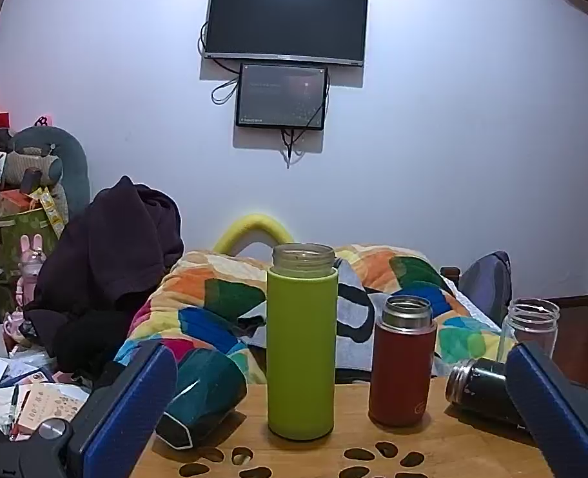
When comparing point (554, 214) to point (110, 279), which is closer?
point (110, 279)

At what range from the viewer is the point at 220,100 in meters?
1.745

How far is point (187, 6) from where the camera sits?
1.621 m

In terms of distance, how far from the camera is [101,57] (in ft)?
5.401

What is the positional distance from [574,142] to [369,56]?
134.4 cm

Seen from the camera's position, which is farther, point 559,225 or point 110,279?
point 559,225

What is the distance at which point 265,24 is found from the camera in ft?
5.299

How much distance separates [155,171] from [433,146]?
1357mm

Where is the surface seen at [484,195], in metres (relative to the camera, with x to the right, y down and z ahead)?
(0.998, -0.228, 1.911)

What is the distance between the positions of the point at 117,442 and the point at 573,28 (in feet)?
8.923

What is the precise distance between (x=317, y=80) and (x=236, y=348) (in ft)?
4.487

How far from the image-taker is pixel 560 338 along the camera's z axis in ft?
5.688

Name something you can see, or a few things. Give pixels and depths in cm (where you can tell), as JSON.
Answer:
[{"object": "dark green cup", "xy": [202, 399], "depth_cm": 31.8}, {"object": "short red flask", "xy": [401, 362], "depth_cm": 34.5}, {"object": "tall green bottle", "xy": [302, 344], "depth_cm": 32.7}, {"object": "black flask", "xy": [484, 391], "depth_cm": 33.8}, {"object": "clear glass jar", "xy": [532, 328]}]

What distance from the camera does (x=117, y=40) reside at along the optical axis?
1.634m

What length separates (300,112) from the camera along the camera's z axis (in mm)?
1719

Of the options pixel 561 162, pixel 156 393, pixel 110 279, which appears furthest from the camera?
pixel 561 162

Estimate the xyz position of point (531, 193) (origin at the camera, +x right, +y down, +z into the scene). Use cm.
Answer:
(132.0, -25.2, 192.3)

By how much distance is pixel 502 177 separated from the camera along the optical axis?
6.213ft
